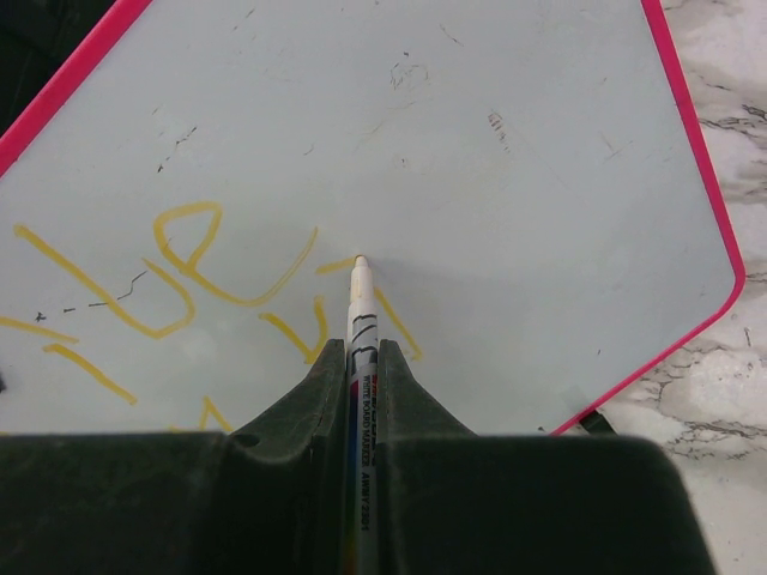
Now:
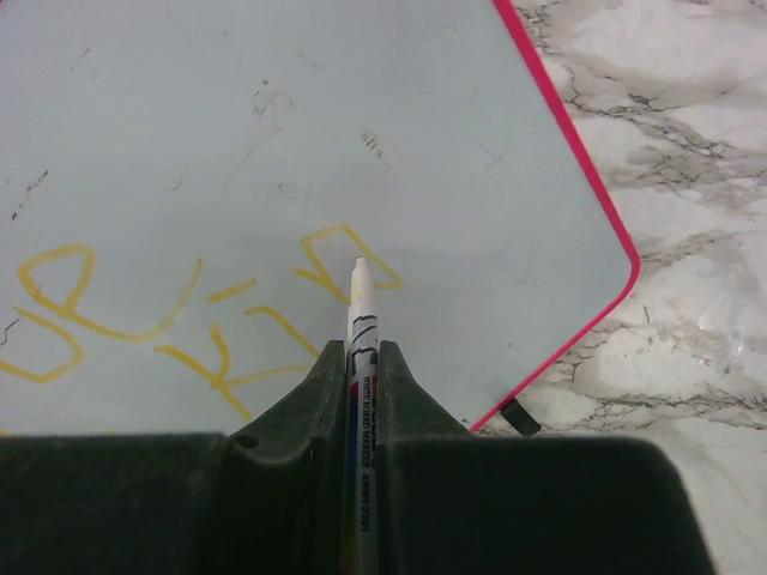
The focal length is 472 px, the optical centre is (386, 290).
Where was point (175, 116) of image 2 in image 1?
[317, 82]
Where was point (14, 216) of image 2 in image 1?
[160, 168]
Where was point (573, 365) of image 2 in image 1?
[660, 384]
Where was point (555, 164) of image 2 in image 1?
[675, 164]
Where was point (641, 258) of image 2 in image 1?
[747, 276]
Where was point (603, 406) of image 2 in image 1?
[691, 430]
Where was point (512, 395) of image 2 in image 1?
[592, 408]
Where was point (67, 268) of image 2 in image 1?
[196, 225]
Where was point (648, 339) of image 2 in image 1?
[748, 364]
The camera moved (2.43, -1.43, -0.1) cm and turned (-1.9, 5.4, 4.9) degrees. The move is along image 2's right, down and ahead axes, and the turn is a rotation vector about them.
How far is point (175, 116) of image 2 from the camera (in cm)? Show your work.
Same point in image 1: (317, 82)
Lens distortion: small
Corrected for the turn = (317, 82) rotated by (1.9, -5.4, -4.9) degrees = (250, 67)
Parallax in x = 250 - 175 = 75 px
Pixels from centre = 250 - 386 = -136 px
Depth = (focal length × move right - pixels from centre × move ahead) / parallax = (472 × 2.43 - (-136) × (-0.1)) / 75 = (1146.96 - 13.6) / 75 = 1133.36 / 75 = 15.1 cm
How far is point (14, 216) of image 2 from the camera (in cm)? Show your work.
Same point in image 1: (160, 168)
Lens distortion: small
Corrected for the turn = (160, 168) rotated by (1.9, -5.4, -4.9) degrees = (89, 167)
Parallax in x = 89 - 14 = 75 px
Pixels from centre = 89 - 386 = -297 px
Depth = (focal length × move right - pixels from centre × move ahead) / parallax = (472 × 2.43 - (-297) × (-0.1)) / 75 = (1146.96 - 29.7) / 75 = 1117.26 / 75 = 14.9 cm
